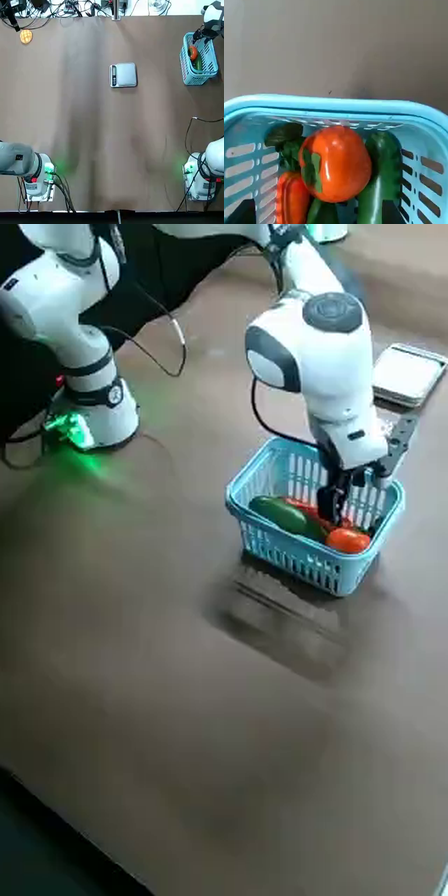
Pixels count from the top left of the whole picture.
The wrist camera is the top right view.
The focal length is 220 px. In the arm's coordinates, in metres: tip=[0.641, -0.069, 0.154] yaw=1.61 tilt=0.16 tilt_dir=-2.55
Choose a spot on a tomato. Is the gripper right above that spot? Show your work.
Tomato: pixel (334, 165)
Where the gripper would land: (329, 181)
Gap right in the image ≈ 0.005 m
Gap up in the image ≈ 0.017 m
Image right, in the arm's axes = (cos(yaw), sin(yaw)) = (cos(1.61), sin(1.61)) = (-0.039, 0.999)
Image up, in the arm's axes = (-sin(yaw), cos(yaw)) = (-0.999, -0.039)
Move = gap right * image right + gap up * image up = 0.005 * (-0.039, 0.999) + 0.017 * (-0.999, -0.039) = (-0.017, 0.004) m
Target = tip + move = (0.641, -0.069) + (-0.017, 0.004) = (0.624, -0.065) m
Distance to move = sqrt((-0.017)^2 + 0.004^2) = 0.017 m
Lined up (within 0.02 m)? 0.017 < 0.02, so yes
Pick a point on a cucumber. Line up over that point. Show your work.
Cucumber: pixel (374, 203)
Where the gripper would land: (329, 181)
Gap right in the image ≈ 0.048 m
Gap up in the image ≈ -0.036 m
Image right, in the arm's axes = (cos(yaw), sin(yaw)) = (cos(1.61), sin(1.61)) = (-0.039, 0.999)
Image up, in the arm's axes = (-sin(yaw), cos(yaw)) = (-0.999, -0.039)
Move = gap right * image right + gap up * image up = 0.048 * (-0.039, 0.999) + (-0.036) * (-0.999, -0.039) = (0.034, 0.049) m
Target = tip + move = (0.641, -0.069) + (0.034, 0.049) = (0.675, -0.020) m
Distance to move = sqrt(0.034^2 + 0.049^2) = 0.060 m
Lined up before moving (within 0.02 m)? 0.060 >= 0.02, so no
